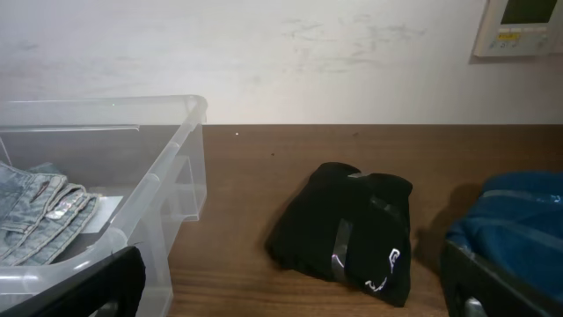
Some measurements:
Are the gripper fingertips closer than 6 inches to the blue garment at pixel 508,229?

No

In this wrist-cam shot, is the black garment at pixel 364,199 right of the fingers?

Yes

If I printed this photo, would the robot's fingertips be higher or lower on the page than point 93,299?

Higher

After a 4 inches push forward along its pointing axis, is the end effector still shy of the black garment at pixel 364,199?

Yes

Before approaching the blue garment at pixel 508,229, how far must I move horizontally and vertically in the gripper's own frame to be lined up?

8.5 inches right, 4.0 inches down

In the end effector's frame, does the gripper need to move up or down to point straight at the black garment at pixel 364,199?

Down

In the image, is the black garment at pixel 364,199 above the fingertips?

Yes

